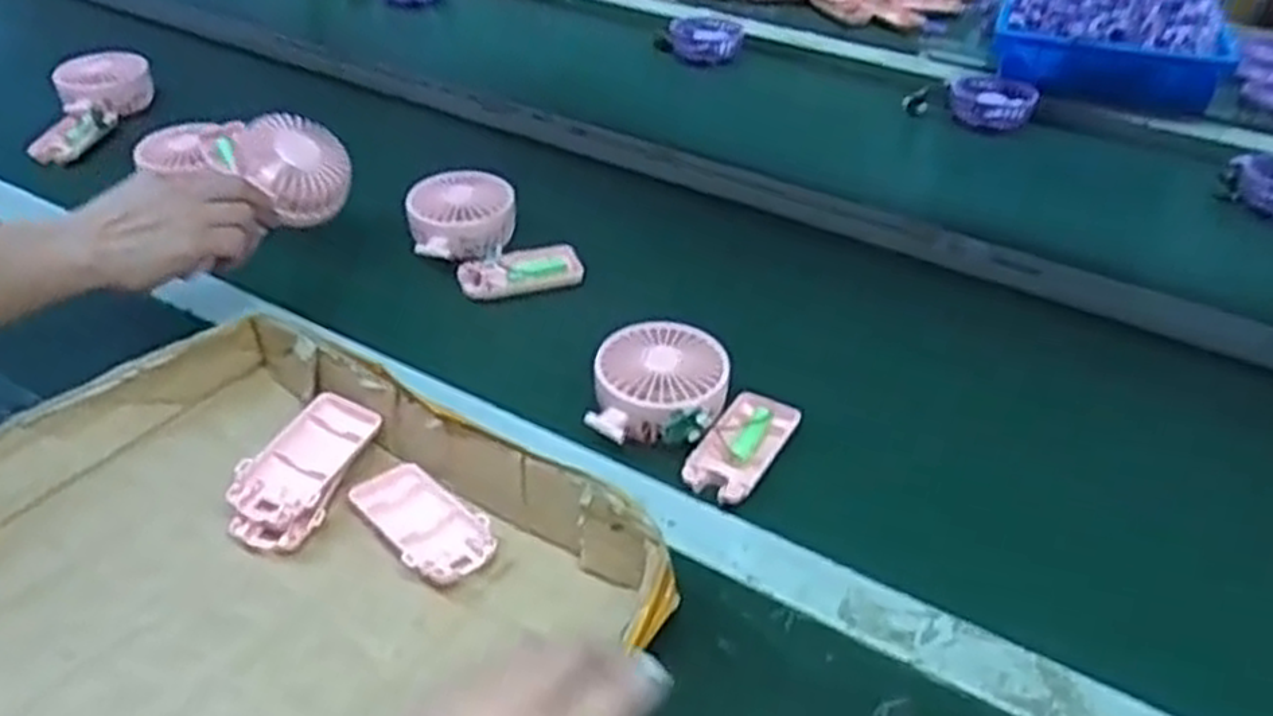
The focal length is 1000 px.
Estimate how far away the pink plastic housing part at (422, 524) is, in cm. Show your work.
Endpoints: (359, 482), (480, 569)
Physical size ≈ 8.5 cm
Size in the image = √((480 - 359)² + (569 - 482)²) = 149 px
Distance = focal length · physical size / size in the image = 1000 · 8.5 / 149 = 57.0 cm
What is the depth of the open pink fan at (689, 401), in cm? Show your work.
Endpoints: (600, 346), (775, 460)
Physical size ≈ 13.6 cm
Size in the image = √((775 - 600)² + (460 - 346)²) = 209 px
Distance = focal length · physical size / size in the image = 1000 · 13.6 / 209 = 65.1 cm
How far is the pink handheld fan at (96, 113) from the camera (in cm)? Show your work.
Endpoints: (26, 151), (148, 60)
Physical size ≈ 15.4 cm
Size in the image = √((148 - 26)² + (151 - 60)²) = 152 px
Distance = focal length · physical size / size in the image = 1000 · 15.4 / 152 = 101.3 cm
